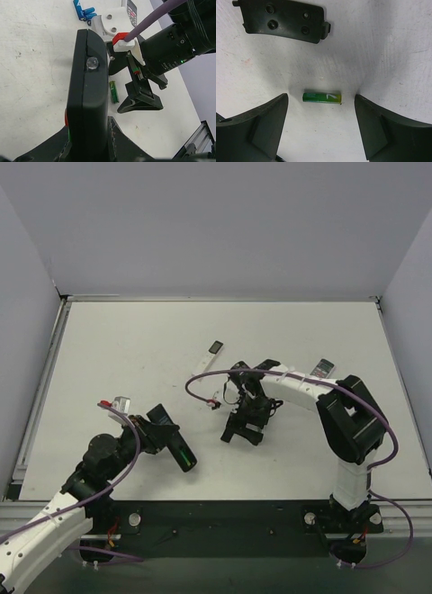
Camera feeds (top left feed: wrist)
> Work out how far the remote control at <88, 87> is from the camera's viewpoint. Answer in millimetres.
76 millimetres.
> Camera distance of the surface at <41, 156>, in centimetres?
7.4 centimetres.
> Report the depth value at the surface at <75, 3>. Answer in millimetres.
414 millimetres.
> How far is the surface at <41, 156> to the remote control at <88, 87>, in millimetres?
30 millimetres.
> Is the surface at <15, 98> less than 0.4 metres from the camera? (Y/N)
Y.
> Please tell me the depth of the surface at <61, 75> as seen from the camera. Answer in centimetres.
31.9 centimetres.
